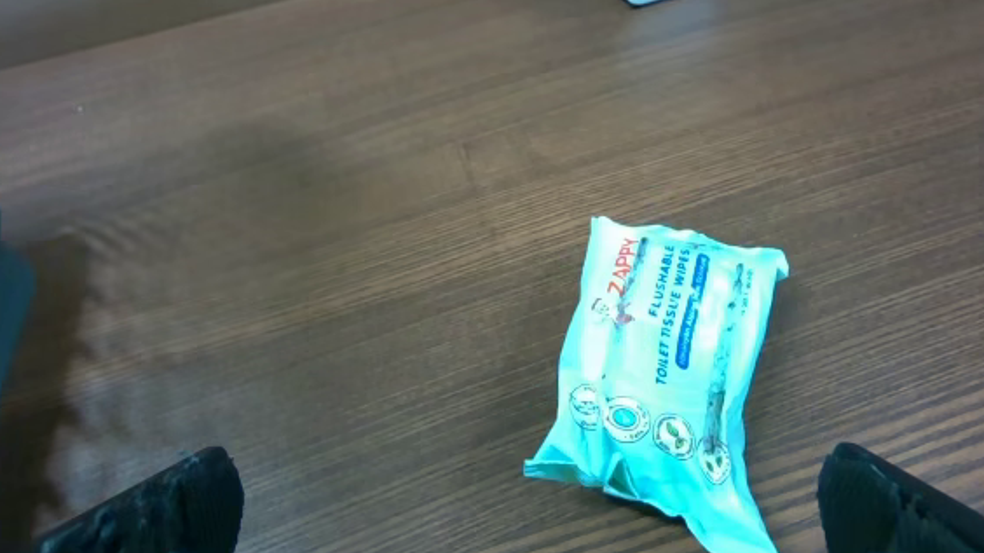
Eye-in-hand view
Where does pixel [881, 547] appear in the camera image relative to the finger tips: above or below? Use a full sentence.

In the camera image, pixel [881, 547] is below the finger tips.

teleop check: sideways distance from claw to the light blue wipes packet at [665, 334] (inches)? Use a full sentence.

The lateral move that lines the hand up with the light blue wipes packet at [665, 334] is 1.8 in right.

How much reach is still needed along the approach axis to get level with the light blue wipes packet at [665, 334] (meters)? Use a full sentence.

For the fingertips to be even with the light blue wipes packet at [665, 334], the arm must advance 0.092 m.

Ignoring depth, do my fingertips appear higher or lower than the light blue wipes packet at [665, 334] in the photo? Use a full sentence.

In the photo, the fingertips appear lower than the light blue wipes packet at [665, 334].

